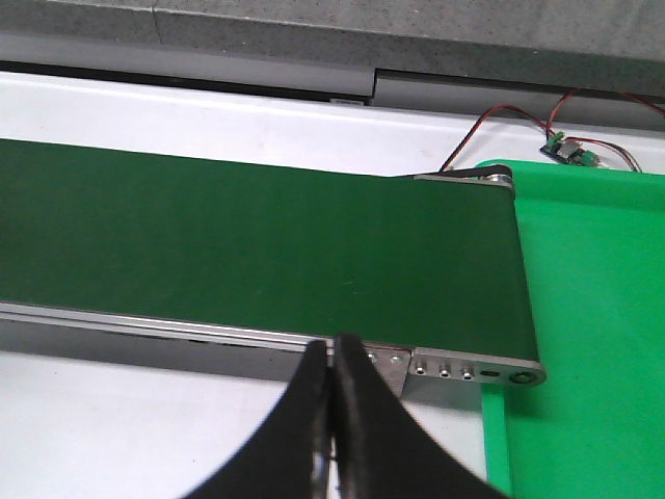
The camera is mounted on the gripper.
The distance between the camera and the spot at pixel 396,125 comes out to 54.8 cm.
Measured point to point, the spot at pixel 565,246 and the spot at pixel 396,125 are 21.1 cm apart.
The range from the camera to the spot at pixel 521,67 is 49.8 cm.
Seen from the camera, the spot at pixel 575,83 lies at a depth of 50.5 cm.
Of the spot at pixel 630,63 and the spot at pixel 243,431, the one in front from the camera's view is the spot at pixel 243,431.
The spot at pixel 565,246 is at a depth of 44.7 cm.
